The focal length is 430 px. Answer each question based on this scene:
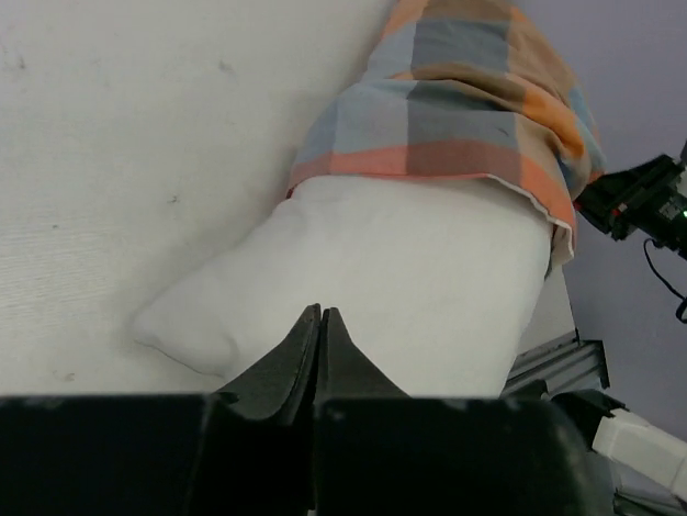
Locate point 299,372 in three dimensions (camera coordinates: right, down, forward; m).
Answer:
(-0.009, 0.024, 0.088)

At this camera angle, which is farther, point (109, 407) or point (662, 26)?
point (662, 26)

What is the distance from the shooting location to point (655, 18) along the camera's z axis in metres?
0.723

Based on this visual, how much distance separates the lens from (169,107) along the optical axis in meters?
0.442

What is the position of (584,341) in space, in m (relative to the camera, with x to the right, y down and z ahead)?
(0.477, 0.166, 0.849)

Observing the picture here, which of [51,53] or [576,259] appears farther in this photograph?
[576,259]

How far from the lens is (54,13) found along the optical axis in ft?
1.293

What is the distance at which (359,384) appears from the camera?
0.081m

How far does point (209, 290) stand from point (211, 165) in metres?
0.182

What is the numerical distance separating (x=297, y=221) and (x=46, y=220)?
0.219m

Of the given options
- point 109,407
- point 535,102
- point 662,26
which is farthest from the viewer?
point 662,26

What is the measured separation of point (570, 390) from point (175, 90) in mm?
802

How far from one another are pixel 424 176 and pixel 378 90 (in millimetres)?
116

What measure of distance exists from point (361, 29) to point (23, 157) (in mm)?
460

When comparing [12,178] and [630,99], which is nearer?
[12,178]

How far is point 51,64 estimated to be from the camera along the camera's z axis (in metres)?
0.386

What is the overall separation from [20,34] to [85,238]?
187 millimetres

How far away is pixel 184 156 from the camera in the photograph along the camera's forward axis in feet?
1.455

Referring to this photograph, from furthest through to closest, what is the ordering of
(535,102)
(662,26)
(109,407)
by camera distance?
(662,26)
(535,102)
(109,407)

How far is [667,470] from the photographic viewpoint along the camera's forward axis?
0.482m

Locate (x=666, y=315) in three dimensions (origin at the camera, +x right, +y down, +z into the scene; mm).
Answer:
(575, 103, 762)

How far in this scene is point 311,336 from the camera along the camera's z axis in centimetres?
11.1

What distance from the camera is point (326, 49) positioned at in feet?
1.885
